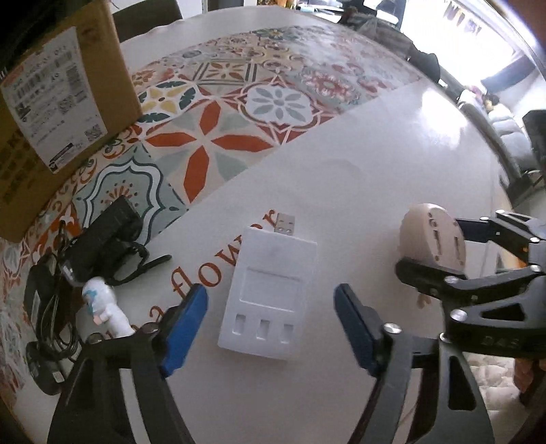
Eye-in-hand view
Operator: Compared to 2 centimeters, is the white USB charger at <264, 316> wider? Answer yes or no.
Robot: yes
Operator: Where along the depth axis is the small white figurine at <99, 296>, counting from the camera in cm? Tell me briefly.
Robot: The estimated depth of the small white figurine at <99, 296> from the camera is 9.6 centimeters.
